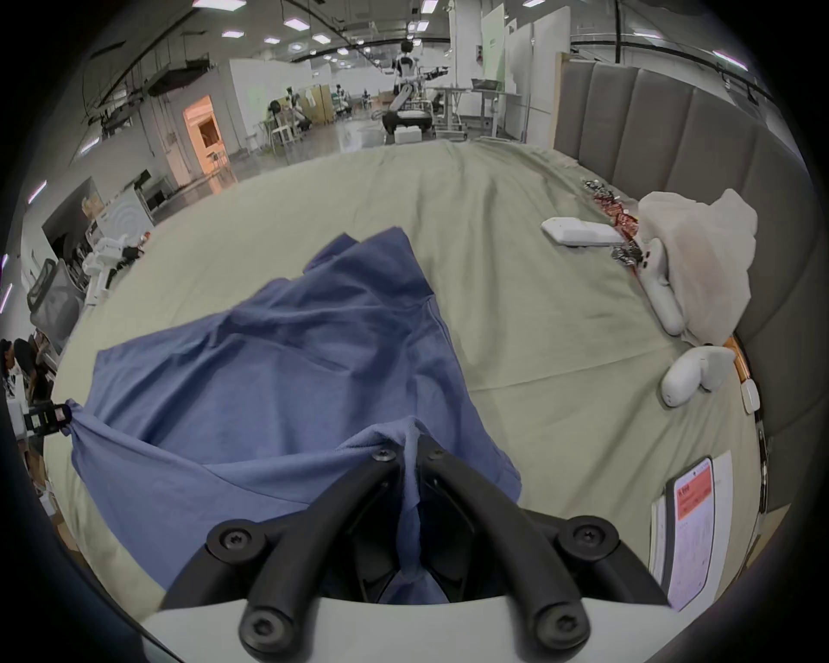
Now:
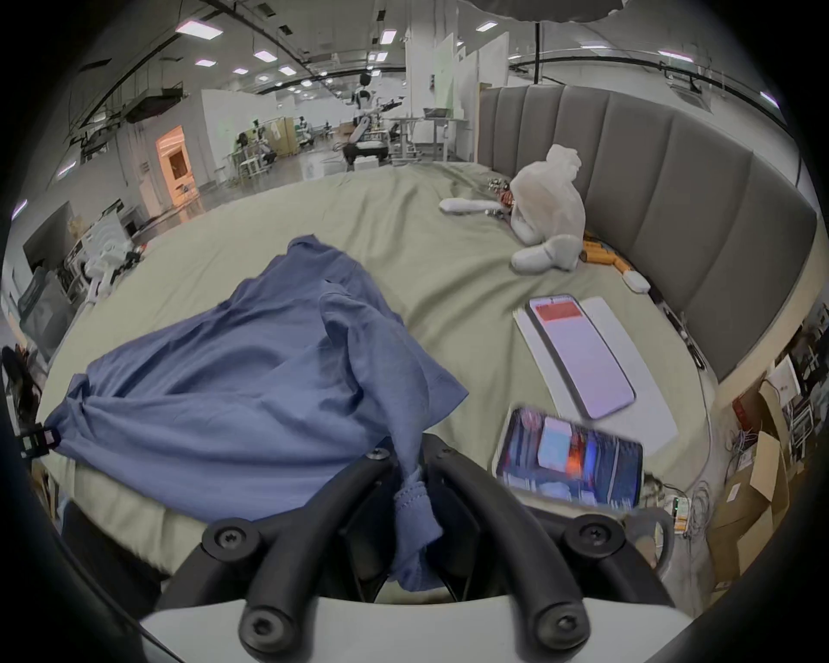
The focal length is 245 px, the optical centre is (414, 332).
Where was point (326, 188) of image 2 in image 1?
[363, 167]
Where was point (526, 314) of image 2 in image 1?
[664, 500]
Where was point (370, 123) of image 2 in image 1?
[412, 91]
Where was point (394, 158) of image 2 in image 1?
[438, 129]
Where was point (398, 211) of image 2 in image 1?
[479, 227]
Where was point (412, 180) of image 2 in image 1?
[483, 168]
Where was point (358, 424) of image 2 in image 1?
out of view
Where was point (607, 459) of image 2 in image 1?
out of view
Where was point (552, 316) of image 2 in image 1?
[687, 500]
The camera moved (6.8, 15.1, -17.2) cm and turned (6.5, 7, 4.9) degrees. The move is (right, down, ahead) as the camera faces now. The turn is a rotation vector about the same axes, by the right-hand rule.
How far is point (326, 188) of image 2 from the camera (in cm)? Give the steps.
Match in image 1: (363, 167)
Lens distortion: too large to triangulate
Depth by eye ≈ 66.2 cm
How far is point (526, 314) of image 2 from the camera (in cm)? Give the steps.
Match in image 1: (664, 500)
Lens distortion: too large to triangulate
Depth by eye ≈ 27.3 cm
